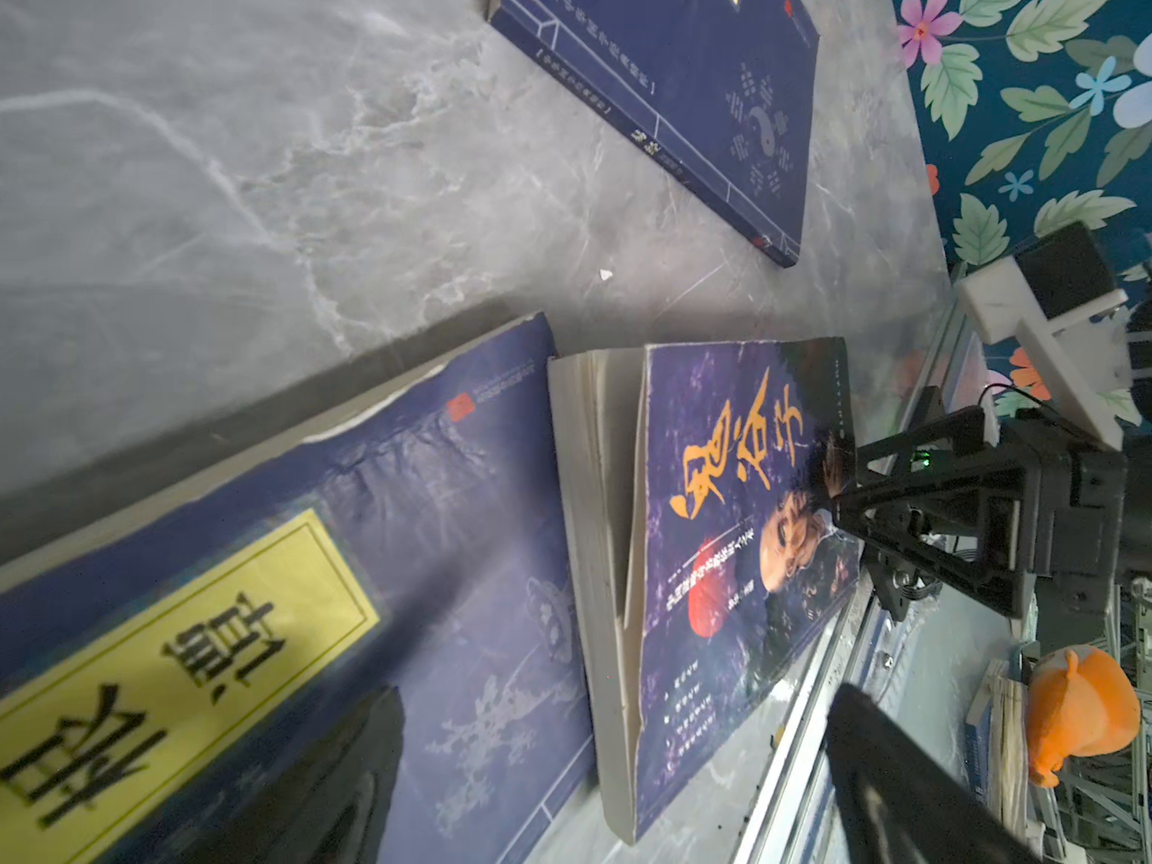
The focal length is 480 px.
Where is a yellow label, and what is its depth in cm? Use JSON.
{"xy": [82, 751], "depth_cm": 7.8}
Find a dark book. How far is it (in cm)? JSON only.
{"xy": [706, 436], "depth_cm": 15.9}
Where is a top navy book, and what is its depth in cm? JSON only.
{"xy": [697, 73], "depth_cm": 20.7}
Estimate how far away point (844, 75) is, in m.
0.345
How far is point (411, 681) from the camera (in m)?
0.118
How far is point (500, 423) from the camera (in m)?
0.136
